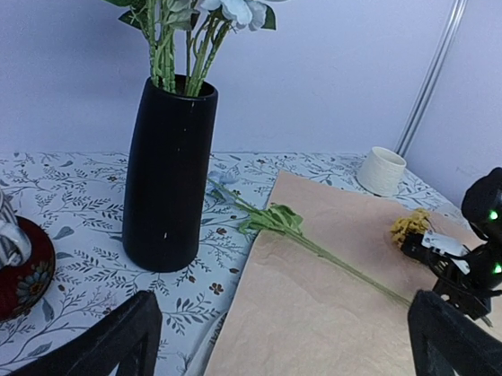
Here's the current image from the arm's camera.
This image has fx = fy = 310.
State the lateral offset of the black vase with respect to the gripper tips.
[1] right: 0.103 metres
[2] left: 0.103 metres
-> 2
Ignoring left-right and up-down, how far ahead of the fingers along the gripper's axis is the black vase?
[1] 0.285 metres
[2] 0.174 metres
-> 2
